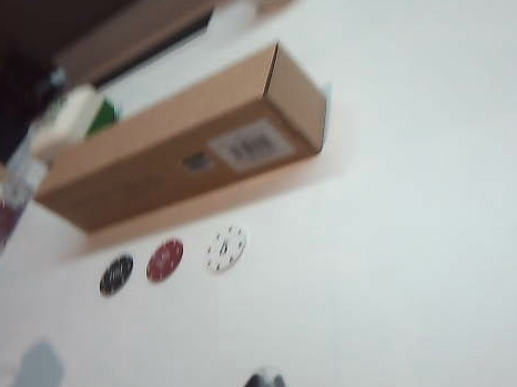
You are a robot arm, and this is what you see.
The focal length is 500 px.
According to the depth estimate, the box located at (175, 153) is 15.8 inches from the camera.
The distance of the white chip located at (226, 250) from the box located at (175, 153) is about 3.6 inches.
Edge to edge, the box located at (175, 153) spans 3.5 inches.
